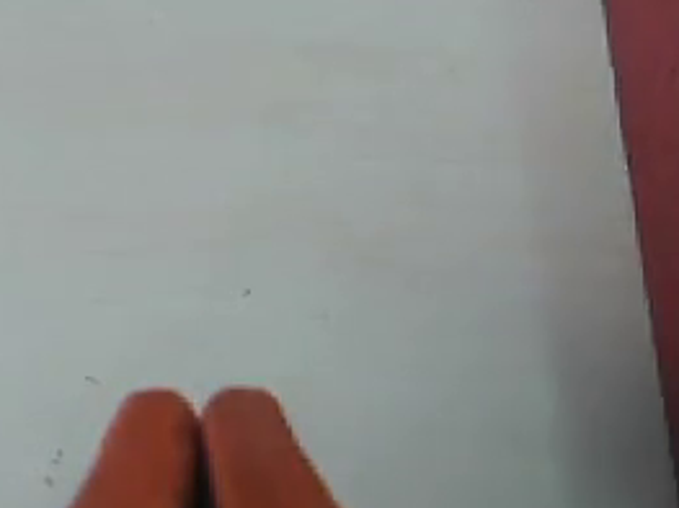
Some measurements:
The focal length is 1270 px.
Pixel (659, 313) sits 25 cm from the camera.
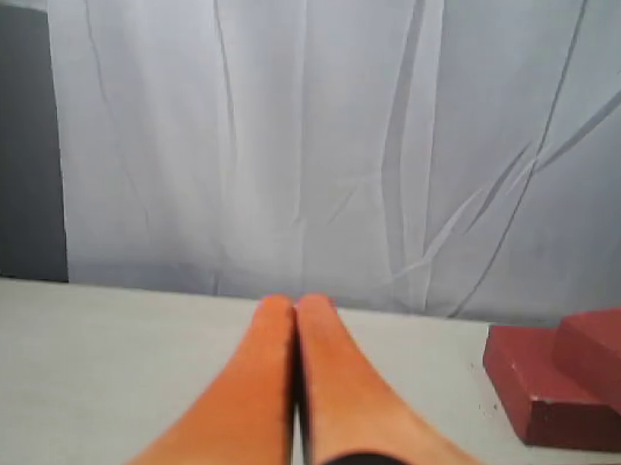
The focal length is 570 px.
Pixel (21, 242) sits 75 cm from the camera.
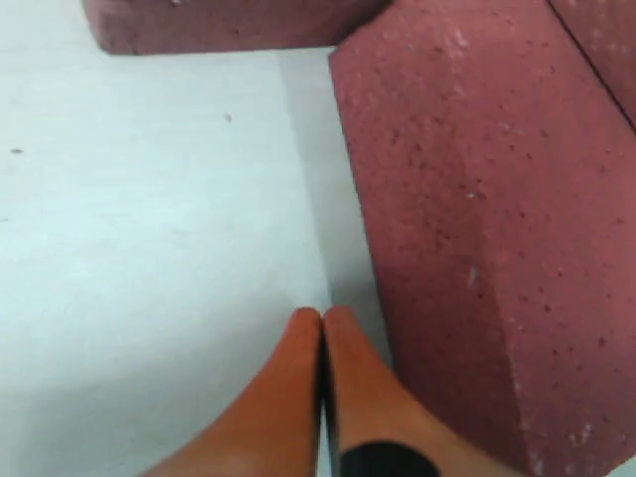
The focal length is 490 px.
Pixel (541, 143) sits 11 cm from the camera.
